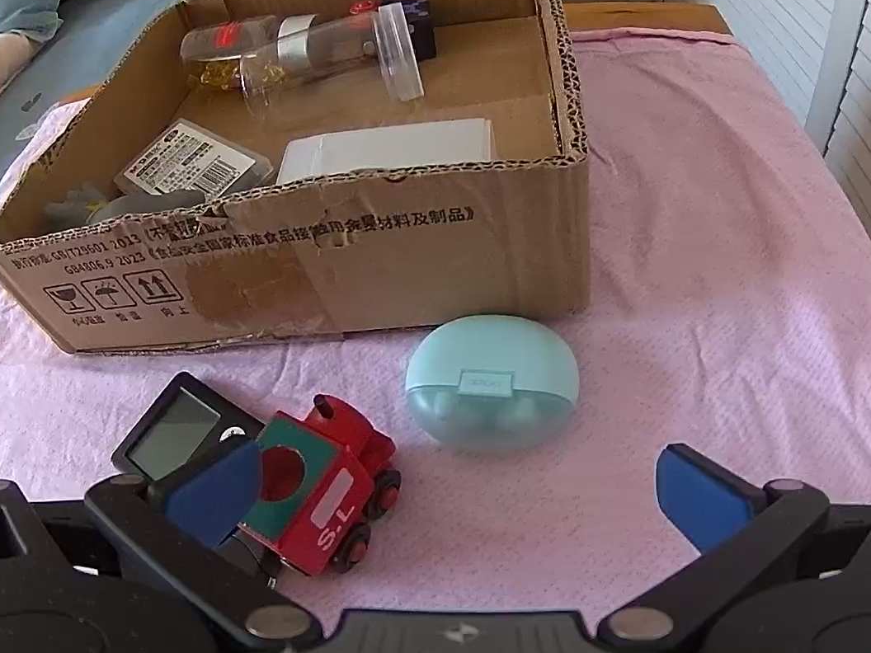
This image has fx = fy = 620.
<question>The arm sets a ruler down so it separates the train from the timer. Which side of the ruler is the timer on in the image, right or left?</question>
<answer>left</answer>
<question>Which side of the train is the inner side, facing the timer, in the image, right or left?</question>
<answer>left</answer>
